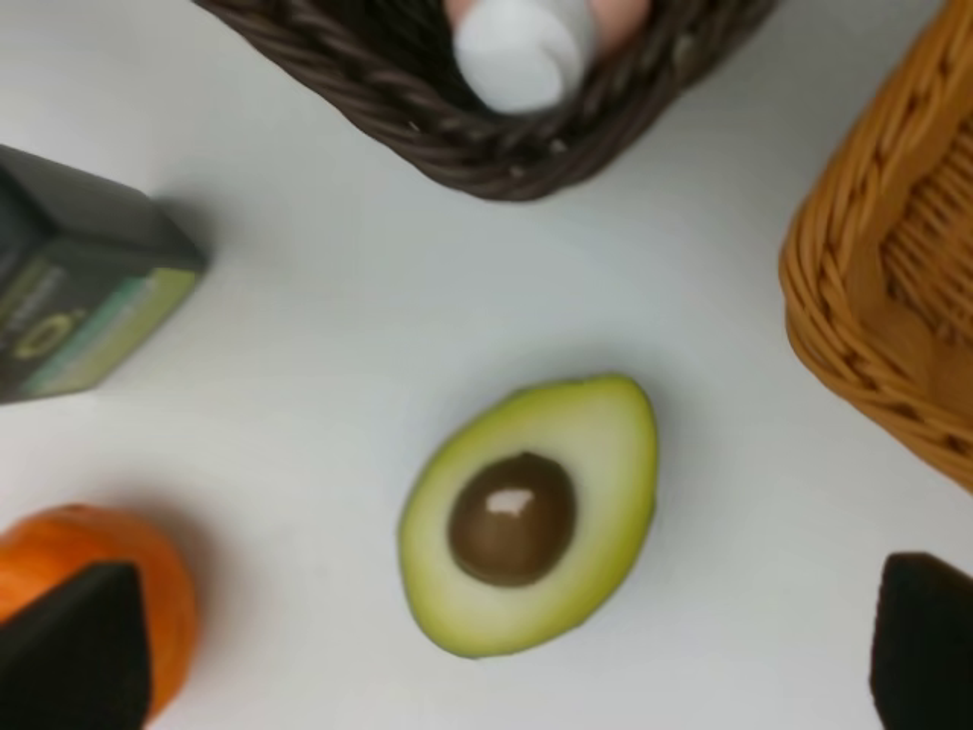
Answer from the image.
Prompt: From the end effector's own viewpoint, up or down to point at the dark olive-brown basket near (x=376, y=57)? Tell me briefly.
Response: Up in the wrist-cam view.

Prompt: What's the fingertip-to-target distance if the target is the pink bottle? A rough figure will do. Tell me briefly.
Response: Close to 13 cm.

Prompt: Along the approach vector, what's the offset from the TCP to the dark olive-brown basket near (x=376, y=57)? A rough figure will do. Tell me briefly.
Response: Looks like 12 cm.

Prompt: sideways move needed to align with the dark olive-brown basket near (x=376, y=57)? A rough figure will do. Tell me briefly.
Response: About 3 cm left.

